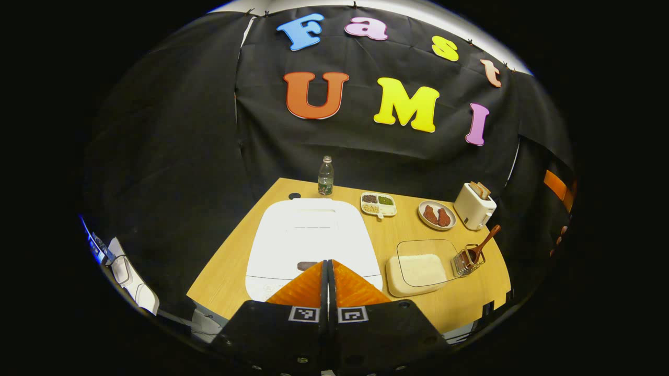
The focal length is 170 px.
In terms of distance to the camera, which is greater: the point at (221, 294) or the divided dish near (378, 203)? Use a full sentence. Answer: Seen from the camera, of the point at (221, 294) and the divided dish near (378, 203) the further one is the divided dish near (378, 203).
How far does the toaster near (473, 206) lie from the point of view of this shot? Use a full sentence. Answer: In this image, the depth of the toaster near (473, 206) is roughly 50.4 cm.
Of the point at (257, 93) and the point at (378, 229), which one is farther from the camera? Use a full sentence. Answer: Of the point at (378, 229) and the point at (257, 93), the one with the larger depth is the point at (257, 93).
